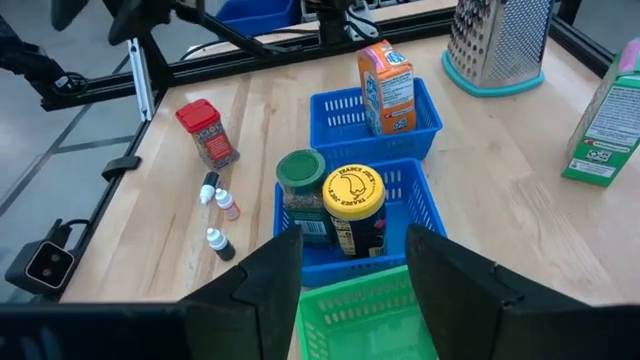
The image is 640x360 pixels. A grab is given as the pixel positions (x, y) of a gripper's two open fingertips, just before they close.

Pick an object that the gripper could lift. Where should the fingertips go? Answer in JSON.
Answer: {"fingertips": [[183, 143], [227, 118]]}

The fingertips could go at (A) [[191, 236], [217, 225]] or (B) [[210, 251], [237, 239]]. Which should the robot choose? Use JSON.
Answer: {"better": "B", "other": "misses"}

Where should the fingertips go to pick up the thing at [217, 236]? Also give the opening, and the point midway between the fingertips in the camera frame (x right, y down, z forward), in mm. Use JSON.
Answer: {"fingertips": [[209, 261], [239, 238]], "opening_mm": 39, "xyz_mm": [-108, 72, 356]}

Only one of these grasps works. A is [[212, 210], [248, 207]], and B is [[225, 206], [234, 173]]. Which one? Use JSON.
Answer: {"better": "A", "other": "finger_hits_object"}

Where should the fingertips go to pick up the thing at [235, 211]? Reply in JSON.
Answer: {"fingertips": [[216, 217], [244, 200]]}

